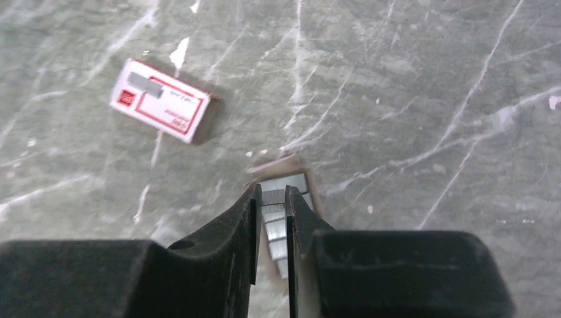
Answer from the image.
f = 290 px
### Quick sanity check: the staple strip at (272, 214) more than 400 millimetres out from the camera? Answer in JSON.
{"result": false}

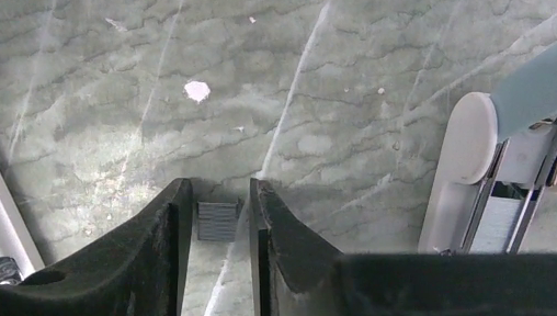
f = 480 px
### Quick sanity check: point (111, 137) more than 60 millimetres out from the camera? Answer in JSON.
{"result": true}

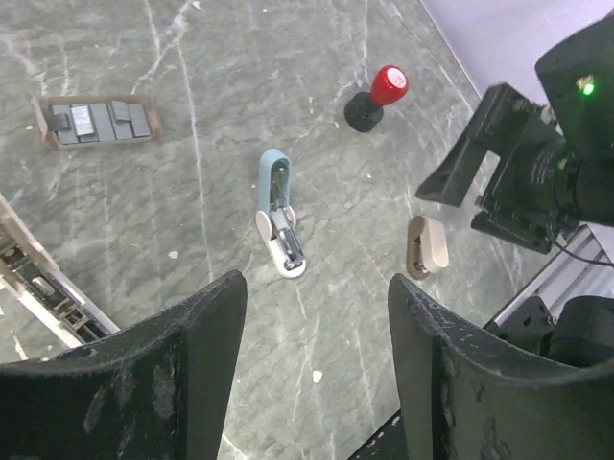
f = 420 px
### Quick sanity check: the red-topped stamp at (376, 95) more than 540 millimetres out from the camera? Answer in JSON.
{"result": false}

